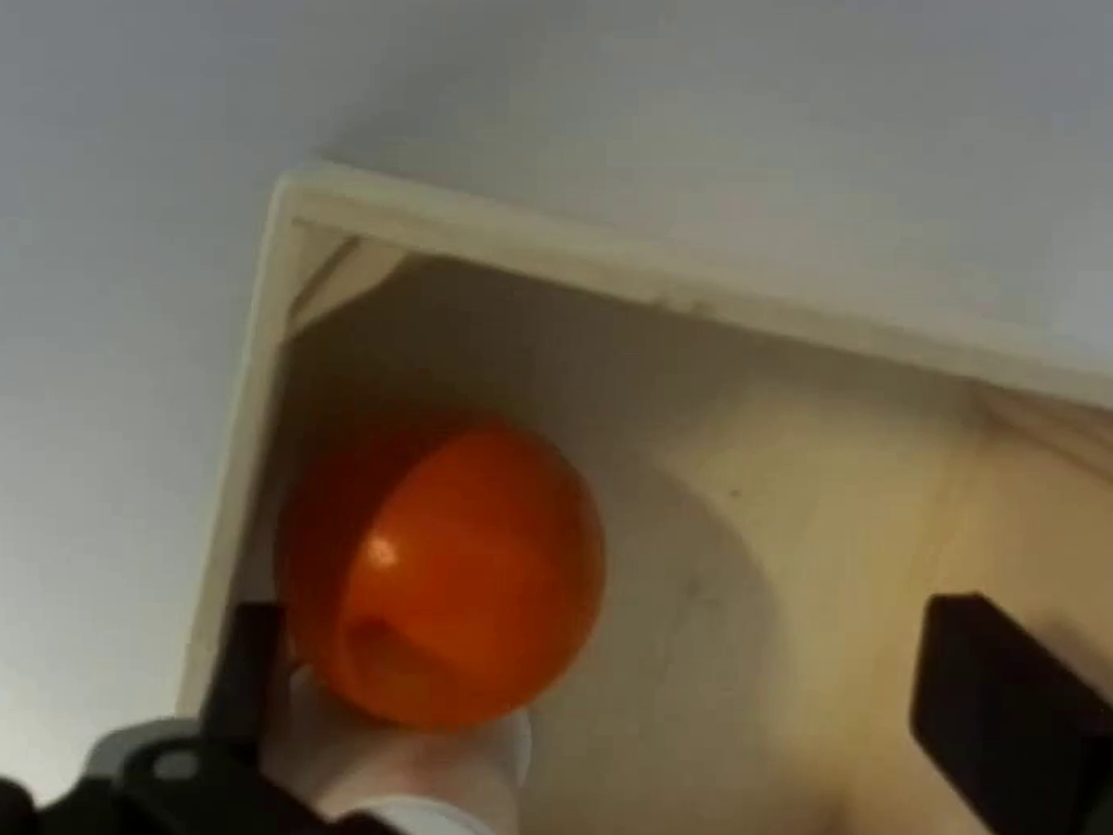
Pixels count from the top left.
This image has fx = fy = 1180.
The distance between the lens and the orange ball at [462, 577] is 0.164 meters.
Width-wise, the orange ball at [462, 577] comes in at 0.048 meters.
